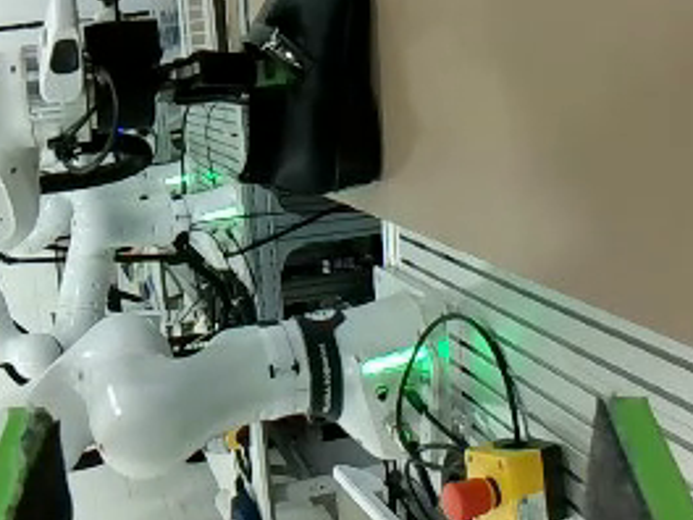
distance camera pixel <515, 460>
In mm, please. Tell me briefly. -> The distance from the camera to pixel <515, 460> is 818 millimetres.
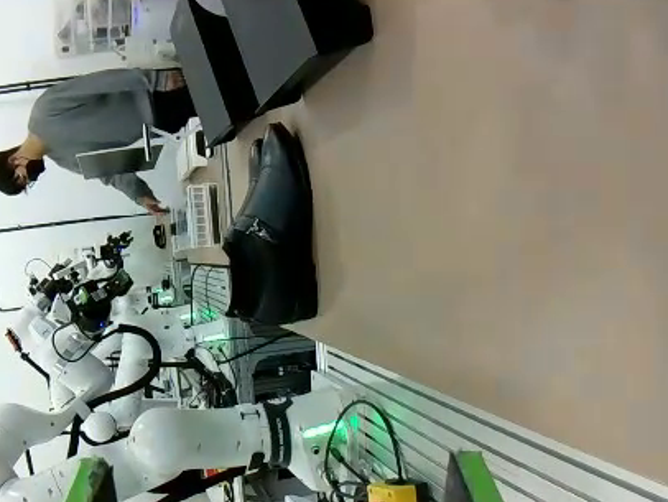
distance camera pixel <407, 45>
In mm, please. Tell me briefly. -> The distance from the camera to pixel <407, 45> is 506 millimetres.
